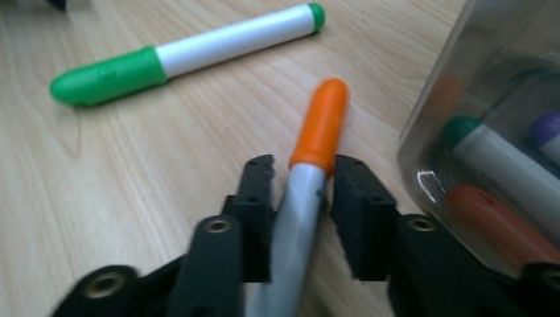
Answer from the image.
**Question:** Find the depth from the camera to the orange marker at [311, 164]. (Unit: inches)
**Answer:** About 3.6 inches

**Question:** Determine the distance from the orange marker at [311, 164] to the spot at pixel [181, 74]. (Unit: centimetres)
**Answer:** About 9.1 centimetres

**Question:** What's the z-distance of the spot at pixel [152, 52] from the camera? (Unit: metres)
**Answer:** About 0.129 metres

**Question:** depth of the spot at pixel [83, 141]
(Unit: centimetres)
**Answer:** About 12.4 centimetres

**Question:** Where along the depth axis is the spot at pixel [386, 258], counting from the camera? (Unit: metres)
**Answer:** About 0.070 metres

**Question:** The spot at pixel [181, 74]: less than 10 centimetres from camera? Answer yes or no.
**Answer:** No

